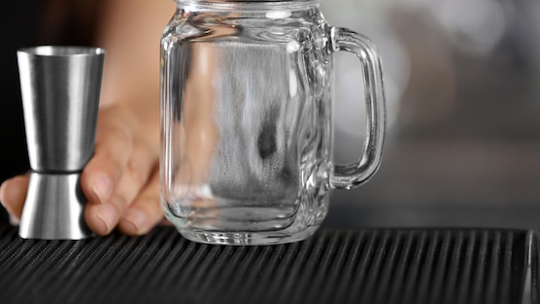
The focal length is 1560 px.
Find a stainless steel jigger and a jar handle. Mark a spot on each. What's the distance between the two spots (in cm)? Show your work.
Stainless steel jigger: pixel (59, 135), depth ≈ 72.3 cm
Jar handle: pixel (371, 109), depth ≈ 71.9 cm
Gap across the image ≈ 14.5 cm
Depth gap = 72.3 - 71.9 = 0.4 cm
Straight-line distance = √(gap across the image² + depth gap²) = √(14.5² + 0.4²) = 14.5 cm
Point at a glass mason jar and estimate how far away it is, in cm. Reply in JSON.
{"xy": [256, 102], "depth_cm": 70.0}
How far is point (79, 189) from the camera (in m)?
0.735
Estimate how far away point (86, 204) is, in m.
0.733
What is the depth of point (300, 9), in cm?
71.0
